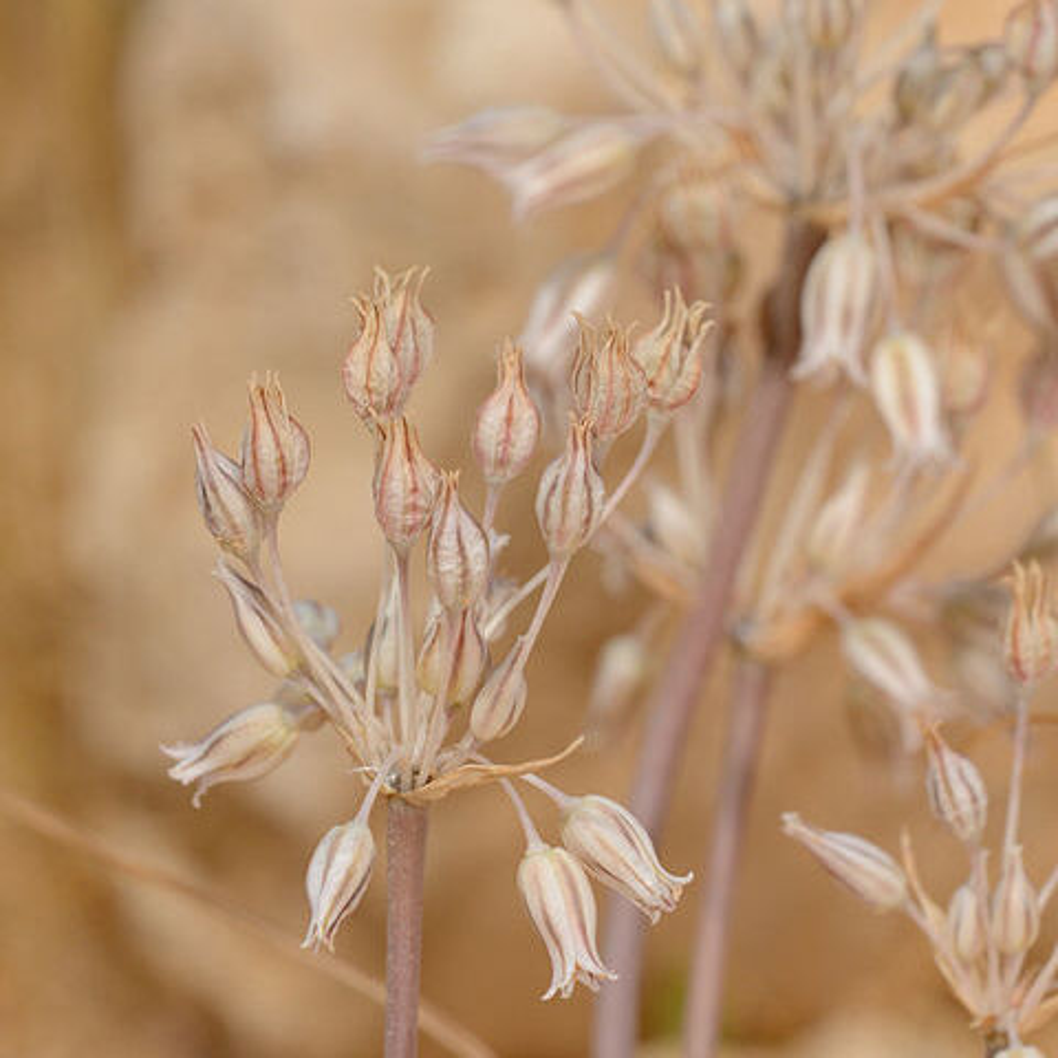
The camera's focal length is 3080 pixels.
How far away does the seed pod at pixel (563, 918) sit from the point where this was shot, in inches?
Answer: 5.9
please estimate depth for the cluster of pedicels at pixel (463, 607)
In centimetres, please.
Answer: 14.6
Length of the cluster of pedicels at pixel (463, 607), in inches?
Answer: 1.4
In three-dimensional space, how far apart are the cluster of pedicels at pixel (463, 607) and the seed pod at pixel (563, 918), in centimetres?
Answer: 1.6
